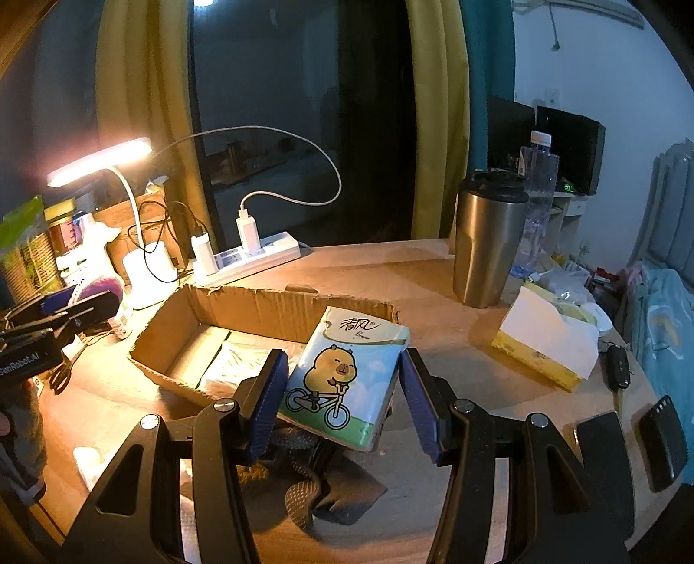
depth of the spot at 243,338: 305mm
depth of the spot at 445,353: 273mm
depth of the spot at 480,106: 684mm
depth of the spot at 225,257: 432mm
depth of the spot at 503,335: 240mm
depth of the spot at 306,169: 797mm
